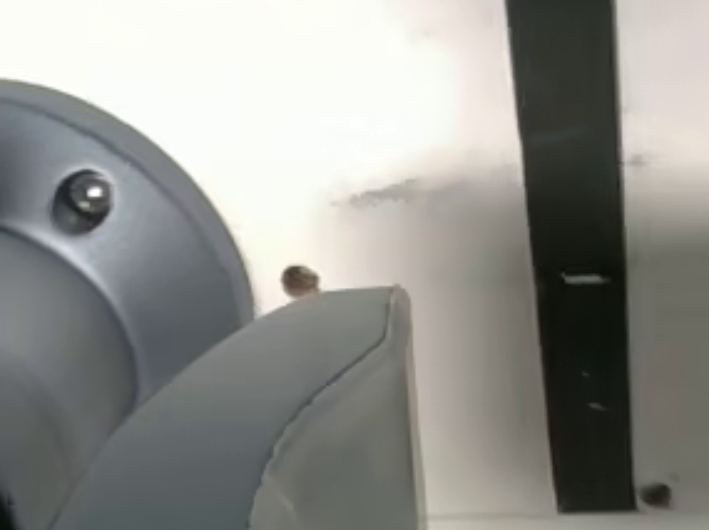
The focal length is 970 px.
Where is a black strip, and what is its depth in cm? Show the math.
Pixel: (568, 187)
Edges: (525, 190), (622, 185)
Size in the image = √((622 − 525)² + (190 − 185)²) = 97 px
Real size ≈ 2.0 cm
Distance from the camera = focal length × real size ÷ size in the image = 970 × 2.0 ÷ 97 = 20.0 cm
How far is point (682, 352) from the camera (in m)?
0.22
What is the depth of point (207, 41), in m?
0.19
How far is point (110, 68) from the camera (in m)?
0.20
